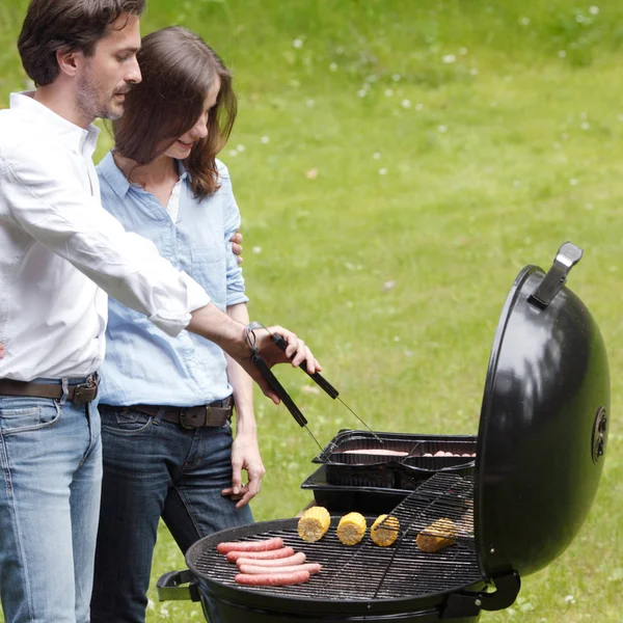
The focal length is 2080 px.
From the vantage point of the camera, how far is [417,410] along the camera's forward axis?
12676 millimetres

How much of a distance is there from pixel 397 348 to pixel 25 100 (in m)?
9.73

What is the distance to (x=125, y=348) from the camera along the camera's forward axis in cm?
603

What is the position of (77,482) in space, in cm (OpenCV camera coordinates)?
(-60, 44, 532)

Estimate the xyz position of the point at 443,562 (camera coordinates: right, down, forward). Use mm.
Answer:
(346, 655, 5439)

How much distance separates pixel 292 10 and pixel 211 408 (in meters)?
20.1

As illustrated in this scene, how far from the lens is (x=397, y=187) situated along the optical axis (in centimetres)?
2021

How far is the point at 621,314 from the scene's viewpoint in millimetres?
14904

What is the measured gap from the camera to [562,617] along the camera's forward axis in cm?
864

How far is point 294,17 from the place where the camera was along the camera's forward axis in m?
25.8

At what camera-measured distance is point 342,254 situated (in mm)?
17684

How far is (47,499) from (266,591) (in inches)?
23.8

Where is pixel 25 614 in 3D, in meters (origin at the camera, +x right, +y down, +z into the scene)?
(-0.68, 0.72, 4.94)

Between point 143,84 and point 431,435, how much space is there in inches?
62.1

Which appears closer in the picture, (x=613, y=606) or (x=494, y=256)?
(x=613, y=606)

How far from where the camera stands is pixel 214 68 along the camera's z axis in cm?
602

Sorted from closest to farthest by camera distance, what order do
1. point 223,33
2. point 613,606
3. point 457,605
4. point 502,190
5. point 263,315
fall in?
1. point 457,605
2. point 613,606
3. point 263,315
4. point 502,190
5. point 223,33

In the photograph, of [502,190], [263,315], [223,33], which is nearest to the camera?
[263,315]

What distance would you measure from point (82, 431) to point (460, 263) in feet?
39.6

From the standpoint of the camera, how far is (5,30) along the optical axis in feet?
82.3

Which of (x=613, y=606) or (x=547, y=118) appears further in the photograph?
(x=547, y=118)

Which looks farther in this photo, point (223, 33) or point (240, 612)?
point (223, 33)

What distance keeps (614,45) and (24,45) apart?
2104cm
